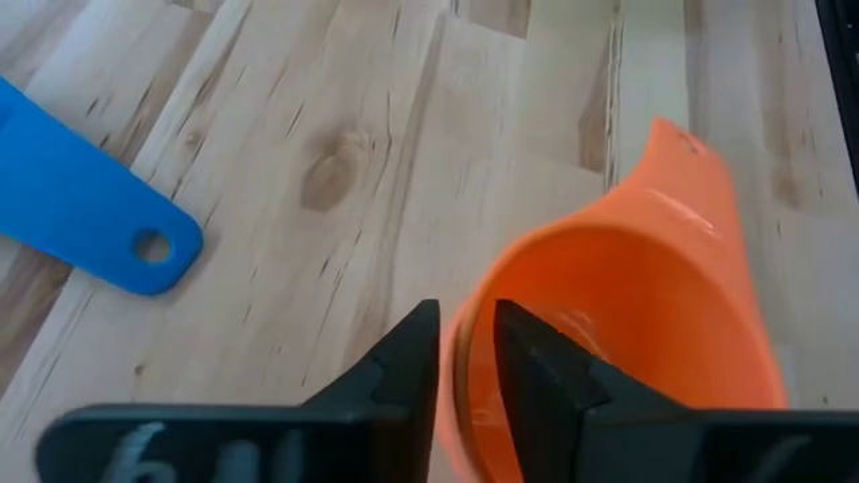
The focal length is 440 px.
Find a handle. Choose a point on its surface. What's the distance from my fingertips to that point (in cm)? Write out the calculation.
Where the fingertips would meet: at (472, 321), depth ~ 11.0 cm
Handle: at (82, 212), depth ~ 12.7 cm
Forward = object depth - fingertip depth = 12.7 - 11.0 = 1.7 cm
Right of the fingertips ~ -11.3 cm
Down from the fingertips ~ -2.9 cm
Distance = sqrt(forward**2 + right**2 + down**2) = sqrt(1.7**2 + (-11.3)**2 + (-2.9)**2) = 11.8 cm
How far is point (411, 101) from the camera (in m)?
0.183
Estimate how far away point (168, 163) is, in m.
0.153
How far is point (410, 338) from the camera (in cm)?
8.1
